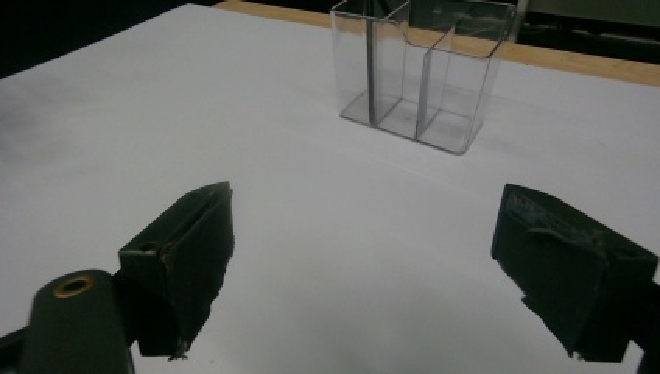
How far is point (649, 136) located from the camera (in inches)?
11.12

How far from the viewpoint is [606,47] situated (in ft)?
5.302

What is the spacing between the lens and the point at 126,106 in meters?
0.389

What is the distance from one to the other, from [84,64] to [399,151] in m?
0.476

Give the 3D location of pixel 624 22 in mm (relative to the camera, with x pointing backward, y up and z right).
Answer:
(-1286, 625, 1128)

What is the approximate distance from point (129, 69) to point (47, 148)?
0.556ft

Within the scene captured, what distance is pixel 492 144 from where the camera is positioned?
0.291m

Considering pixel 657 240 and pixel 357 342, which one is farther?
pixel 657 240

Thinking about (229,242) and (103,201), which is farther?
(103,201)

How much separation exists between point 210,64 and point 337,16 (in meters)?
0.246

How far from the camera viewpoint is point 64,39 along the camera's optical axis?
672mm

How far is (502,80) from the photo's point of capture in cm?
36.3

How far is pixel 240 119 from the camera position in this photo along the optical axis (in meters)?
0.351

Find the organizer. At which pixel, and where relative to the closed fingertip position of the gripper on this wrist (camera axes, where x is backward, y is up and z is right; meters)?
[421, 70], offset (-0.141, 0.093, 0.060)

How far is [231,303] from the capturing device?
8.22 inches

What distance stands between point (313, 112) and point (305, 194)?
0.376 feet

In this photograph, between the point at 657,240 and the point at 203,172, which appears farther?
the point at 203,172

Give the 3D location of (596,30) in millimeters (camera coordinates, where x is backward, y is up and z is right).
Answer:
(-1688, 785, 1344)
